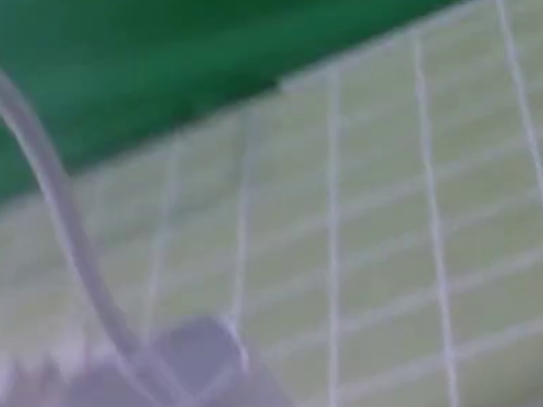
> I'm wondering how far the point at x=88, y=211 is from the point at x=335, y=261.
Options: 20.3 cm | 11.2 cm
20.3 cm
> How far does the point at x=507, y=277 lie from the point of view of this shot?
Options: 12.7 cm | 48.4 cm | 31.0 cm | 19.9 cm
48.4 cm
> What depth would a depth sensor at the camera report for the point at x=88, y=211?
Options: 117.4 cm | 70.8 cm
70.8 cm
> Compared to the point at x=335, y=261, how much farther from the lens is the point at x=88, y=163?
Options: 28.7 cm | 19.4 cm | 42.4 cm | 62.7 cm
19.4 cm
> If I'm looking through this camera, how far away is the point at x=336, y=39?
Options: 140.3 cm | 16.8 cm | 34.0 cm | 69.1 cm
69.1 cm
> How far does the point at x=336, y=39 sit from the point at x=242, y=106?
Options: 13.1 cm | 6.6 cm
6.6 cm
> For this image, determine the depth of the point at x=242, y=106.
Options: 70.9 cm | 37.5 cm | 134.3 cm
70.9 cm
